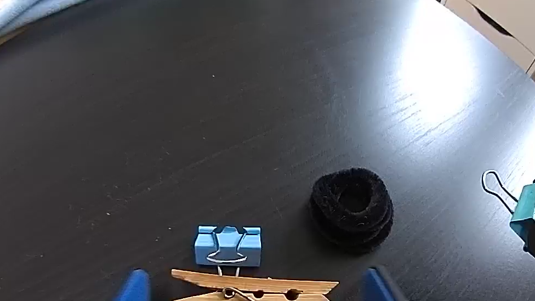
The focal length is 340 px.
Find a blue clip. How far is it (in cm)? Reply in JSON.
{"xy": [229, 246], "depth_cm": 12.6}
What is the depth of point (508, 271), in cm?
13.1
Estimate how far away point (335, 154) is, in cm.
16.2
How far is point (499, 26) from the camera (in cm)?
68.5
